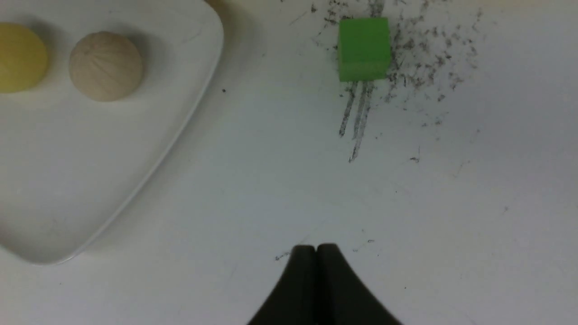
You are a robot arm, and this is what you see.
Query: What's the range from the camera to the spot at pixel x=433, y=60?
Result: about 0.337 metres
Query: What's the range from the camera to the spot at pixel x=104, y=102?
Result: about 0.333 metres
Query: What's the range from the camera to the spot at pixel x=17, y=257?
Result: about 0.295 metres
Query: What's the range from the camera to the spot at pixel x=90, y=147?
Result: about 0.325 metres
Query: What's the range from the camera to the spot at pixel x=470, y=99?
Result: about 0.329 metres
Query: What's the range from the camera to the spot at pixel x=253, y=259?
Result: about 0.312 metres
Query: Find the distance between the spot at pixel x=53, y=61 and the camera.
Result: about 0.343 metres
